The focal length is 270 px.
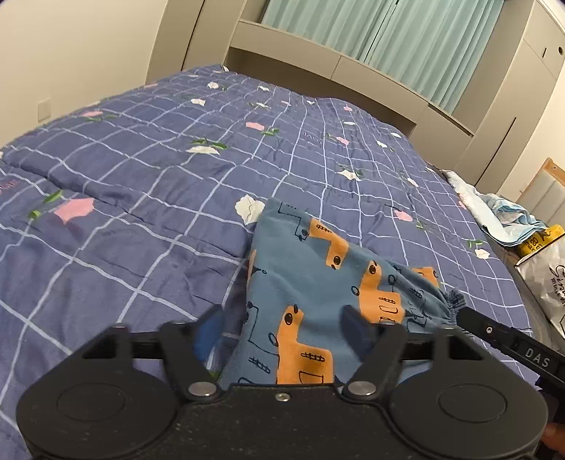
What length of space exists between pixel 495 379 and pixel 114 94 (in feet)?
5.866

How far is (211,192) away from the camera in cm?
30.4

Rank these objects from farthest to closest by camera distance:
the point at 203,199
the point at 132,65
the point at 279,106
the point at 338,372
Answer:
the point at 132,65
the point at 279,106
the point at 203,199
the point at 338,372

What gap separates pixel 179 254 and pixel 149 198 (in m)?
0.085

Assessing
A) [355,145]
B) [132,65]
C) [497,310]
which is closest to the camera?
[497,310]

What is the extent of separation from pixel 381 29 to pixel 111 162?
2161 millimetres

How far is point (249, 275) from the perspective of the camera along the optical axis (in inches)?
7.48

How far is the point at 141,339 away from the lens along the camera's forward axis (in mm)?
80

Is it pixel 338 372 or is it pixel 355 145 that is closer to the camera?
pixel 338 372

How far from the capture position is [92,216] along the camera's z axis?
20.7cm

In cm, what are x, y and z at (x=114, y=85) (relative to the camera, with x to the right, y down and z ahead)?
(-96.8, -85.2, 119.7)

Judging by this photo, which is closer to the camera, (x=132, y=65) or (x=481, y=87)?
(x=132, y=65)

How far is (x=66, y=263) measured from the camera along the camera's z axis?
160mm

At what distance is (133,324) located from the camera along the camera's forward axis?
0.153 meters

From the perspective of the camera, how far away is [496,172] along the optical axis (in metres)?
1.650

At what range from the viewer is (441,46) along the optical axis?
1.529 meters

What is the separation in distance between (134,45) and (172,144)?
1.470 meters

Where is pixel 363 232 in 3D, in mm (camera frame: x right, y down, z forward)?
(111, 2, 364)

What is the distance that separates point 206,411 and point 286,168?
0.413 m

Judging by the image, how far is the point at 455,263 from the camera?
378 millimetres

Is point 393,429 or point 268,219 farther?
point 268,219

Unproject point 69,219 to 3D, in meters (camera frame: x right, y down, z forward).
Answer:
(-0.192, -0.012, 0.191)

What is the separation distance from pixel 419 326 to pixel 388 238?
180 millimetres
